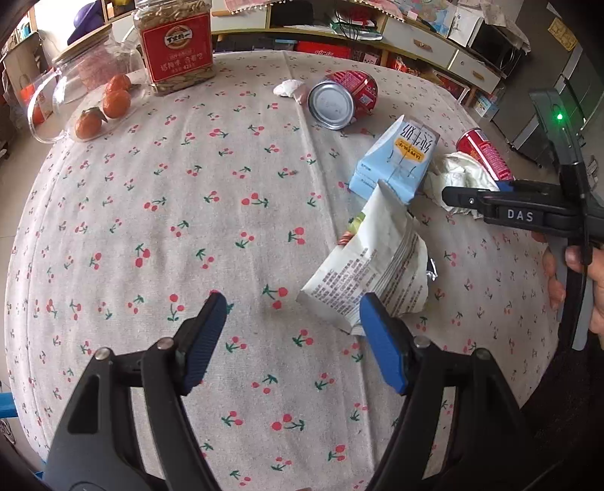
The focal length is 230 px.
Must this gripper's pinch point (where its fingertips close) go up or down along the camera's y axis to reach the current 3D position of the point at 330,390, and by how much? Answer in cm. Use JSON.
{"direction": "down", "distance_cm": 5.7}

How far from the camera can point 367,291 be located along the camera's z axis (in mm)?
129

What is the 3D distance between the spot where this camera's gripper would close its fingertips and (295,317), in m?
0.01

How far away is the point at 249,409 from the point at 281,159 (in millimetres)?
183

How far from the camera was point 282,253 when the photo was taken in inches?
5.91

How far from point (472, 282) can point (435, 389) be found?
6.73 inches

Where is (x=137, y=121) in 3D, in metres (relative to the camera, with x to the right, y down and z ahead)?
(-0.174, -0.131, 0.195)

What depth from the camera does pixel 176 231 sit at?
148 millimetres

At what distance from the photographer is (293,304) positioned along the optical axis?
0.451 feet

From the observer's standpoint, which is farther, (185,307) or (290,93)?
(290,93)

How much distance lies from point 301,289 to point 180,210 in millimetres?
102

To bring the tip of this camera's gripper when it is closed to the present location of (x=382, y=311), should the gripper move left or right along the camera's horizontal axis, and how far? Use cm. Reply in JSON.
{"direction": "right", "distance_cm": 3.9}

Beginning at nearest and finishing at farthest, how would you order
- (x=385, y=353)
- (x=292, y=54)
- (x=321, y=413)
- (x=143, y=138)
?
(x=385, y=353), (x=321, y=413), (x=143, y=138), (x=292, y=54)

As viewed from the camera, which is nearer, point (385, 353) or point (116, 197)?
point (385, 353)

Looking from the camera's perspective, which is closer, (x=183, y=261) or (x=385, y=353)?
(x=385, y=353)

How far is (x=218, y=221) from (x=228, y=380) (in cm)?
10.4

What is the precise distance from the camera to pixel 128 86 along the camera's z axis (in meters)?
0.21

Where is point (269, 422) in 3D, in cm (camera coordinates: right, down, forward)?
(-1.3, 10.8, 10.3)

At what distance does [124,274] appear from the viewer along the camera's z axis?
0.13 metres

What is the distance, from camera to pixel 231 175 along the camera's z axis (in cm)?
17.4

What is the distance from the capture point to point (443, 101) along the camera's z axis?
310mm

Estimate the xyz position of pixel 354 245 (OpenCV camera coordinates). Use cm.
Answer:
(3.8, 0.5, 13.7)

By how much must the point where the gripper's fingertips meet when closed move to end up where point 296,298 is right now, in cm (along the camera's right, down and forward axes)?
(0.3, 0.2, 0.5)

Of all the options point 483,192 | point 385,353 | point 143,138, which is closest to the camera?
point 385,353

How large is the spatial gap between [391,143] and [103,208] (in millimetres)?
249

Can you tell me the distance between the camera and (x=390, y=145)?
166 millimetres

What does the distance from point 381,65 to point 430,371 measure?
139.6 cm
